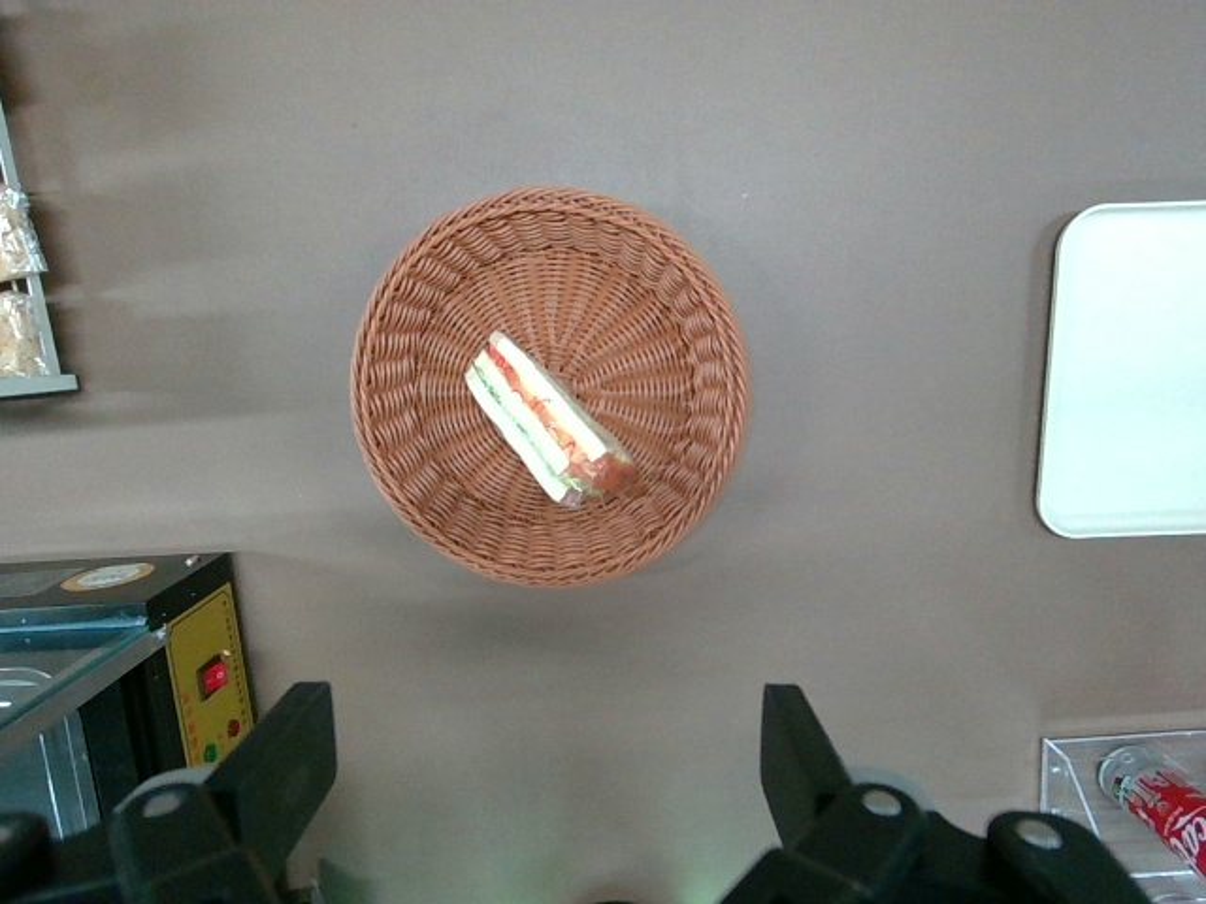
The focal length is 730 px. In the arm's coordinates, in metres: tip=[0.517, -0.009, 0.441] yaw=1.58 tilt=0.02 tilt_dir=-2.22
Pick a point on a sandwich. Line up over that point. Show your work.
Sandwich: at (549, 420)
Spot straight below the gripper: (594, 467)
Gap right in the picture: about -0.031 m
Gap up in the picture: about 0.028 m
Picture right, in the arm's axes = (cos(yaw), sin(yaw)) = (cos(1.58), sin(1.58)) = (-0.009, 1.000)
Picture up, in the arm's axes = (-sin(yaw), cos(yaw)) = (-1.000, -0.009)
Move = gap right * picture right + gap up * picture up = -0.031 * (-0.009, 1.000) + 0.028 * (-1.000, -0.009) = (-0.028, -0.031) m
New position = tip + move = (0.517, -0.009) + (-0.028, -0.031) = (0.489, -0.040) m
Distance to move = sqrt((-0.028)^2 + (-0.031)^2) = 0.042 m
Lined up before moving (within 0.02 m)? 0.042 >= 0.02, so no
